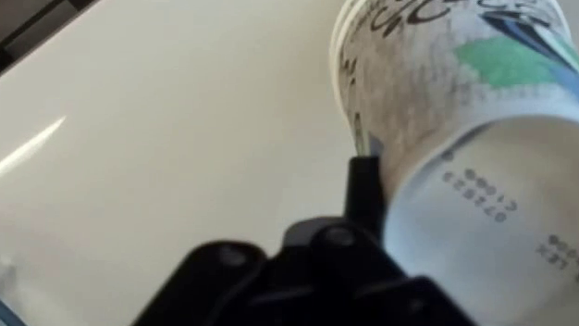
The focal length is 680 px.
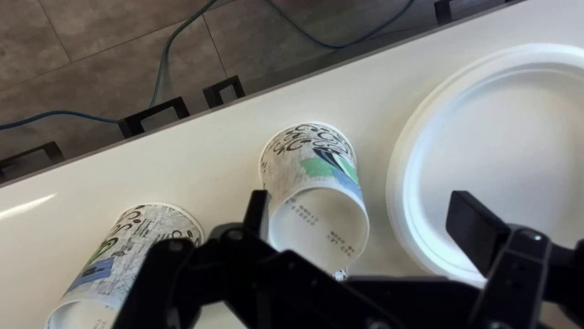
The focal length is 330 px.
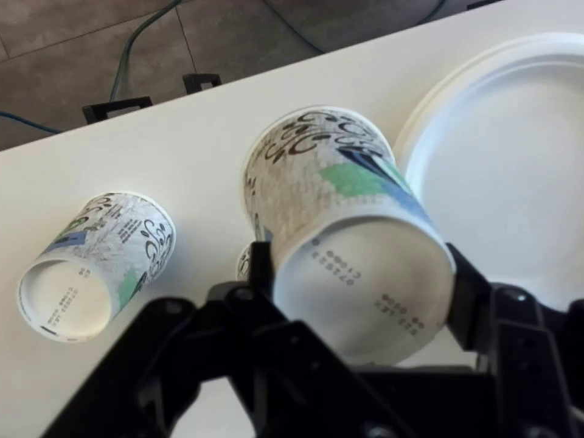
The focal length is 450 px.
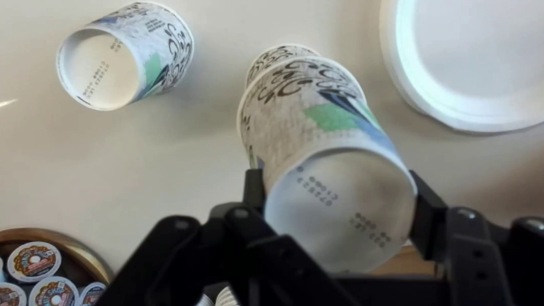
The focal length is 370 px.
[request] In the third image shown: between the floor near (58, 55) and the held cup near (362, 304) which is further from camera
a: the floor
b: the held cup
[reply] a
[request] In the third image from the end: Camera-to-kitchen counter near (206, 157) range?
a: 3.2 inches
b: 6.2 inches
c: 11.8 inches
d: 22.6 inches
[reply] c
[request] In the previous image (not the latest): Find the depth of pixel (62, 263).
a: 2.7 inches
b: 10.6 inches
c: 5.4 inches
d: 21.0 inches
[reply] b
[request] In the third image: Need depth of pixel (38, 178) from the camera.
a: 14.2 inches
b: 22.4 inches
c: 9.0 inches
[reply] a
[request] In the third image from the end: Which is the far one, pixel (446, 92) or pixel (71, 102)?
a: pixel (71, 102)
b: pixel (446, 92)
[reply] a
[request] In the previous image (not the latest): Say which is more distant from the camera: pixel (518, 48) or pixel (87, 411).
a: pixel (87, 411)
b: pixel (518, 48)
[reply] b
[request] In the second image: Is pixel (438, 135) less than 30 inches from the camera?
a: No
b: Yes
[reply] b
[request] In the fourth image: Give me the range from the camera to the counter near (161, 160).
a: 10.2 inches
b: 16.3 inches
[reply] b
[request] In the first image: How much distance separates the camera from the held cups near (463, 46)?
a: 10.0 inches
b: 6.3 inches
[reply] b
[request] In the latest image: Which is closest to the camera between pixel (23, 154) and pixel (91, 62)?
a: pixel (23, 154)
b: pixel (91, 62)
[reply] b
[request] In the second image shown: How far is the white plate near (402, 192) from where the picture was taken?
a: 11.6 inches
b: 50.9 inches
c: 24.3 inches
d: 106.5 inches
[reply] a
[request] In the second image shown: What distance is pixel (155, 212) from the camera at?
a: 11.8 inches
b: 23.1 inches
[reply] a
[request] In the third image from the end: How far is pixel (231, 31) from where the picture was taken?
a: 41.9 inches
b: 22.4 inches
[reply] a
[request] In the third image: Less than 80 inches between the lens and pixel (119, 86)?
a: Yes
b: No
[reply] a
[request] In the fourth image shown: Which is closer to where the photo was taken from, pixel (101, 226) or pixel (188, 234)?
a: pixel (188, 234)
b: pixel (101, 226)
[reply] a
